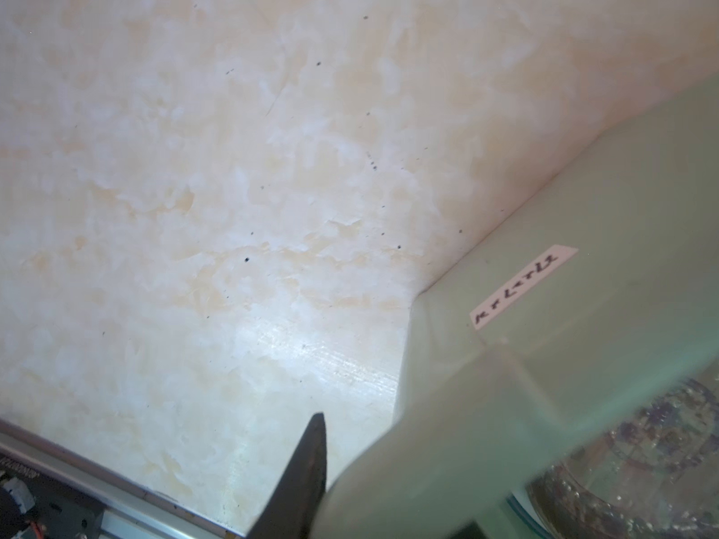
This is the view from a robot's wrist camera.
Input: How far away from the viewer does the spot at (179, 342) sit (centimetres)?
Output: ~27.3 centimetres
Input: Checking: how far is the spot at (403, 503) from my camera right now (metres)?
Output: ~0.064 metres
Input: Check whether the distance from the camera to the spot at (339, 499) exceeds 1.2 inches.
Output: yes
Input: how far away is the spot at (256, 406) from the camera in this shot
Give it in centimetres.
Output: ~27.3 centimetres
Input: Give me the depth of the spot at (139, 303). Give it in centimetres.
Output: ~27.2 centimetres
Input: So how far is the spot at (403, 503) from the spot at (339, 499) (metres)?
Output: ~0.014 metres
